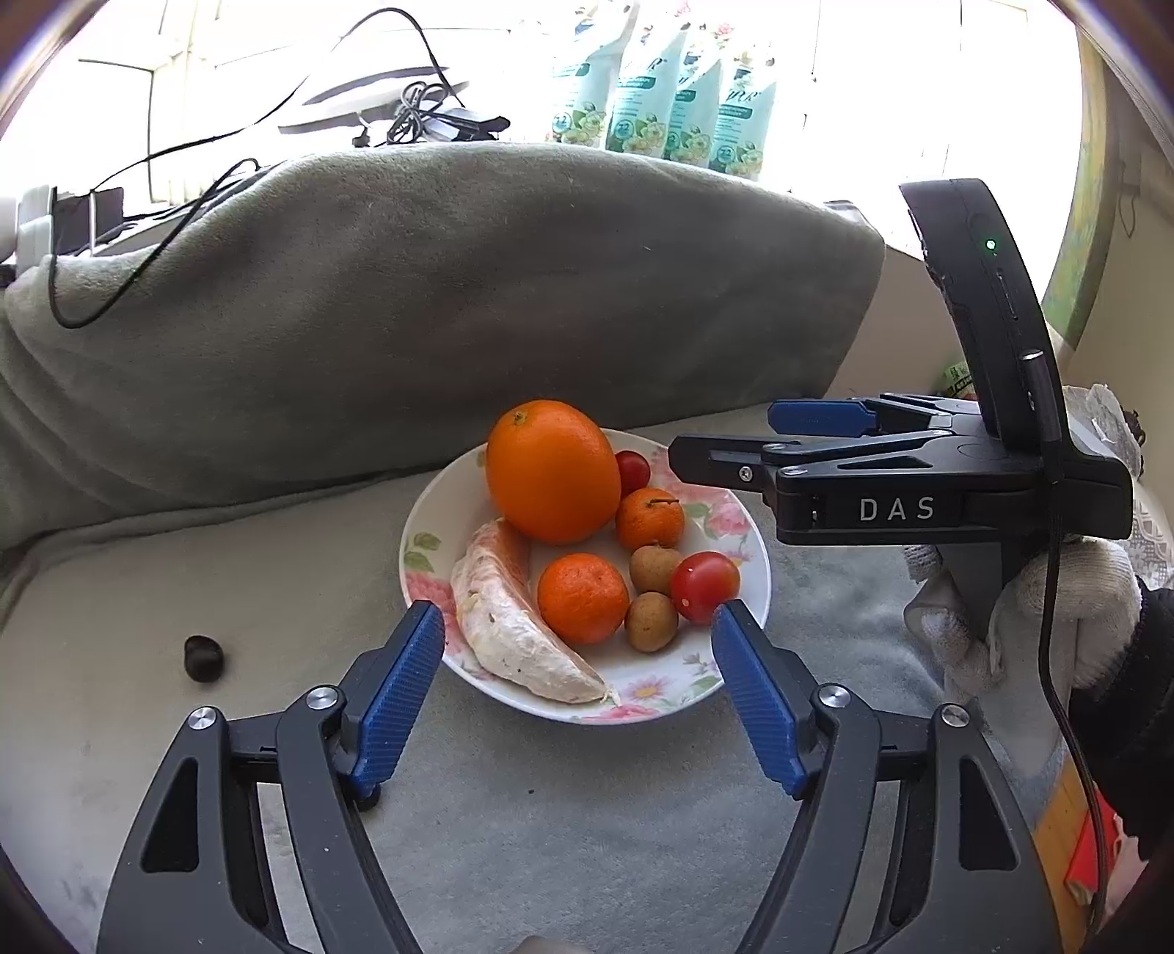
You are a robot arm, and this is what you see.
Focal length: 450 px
Can the hand, opened 1.2 centimeters, get around the brown fruit at [650, 621]?
Answer: no
How far is the flowered plate at [650, 687] located from the brown fruit at [650, 621]? No need to be exact.
Answer: 3 centimeters
what is distance of the flowered plate at [650, 687] to the camera
No need to be exact.
Answer: 17 centimeters
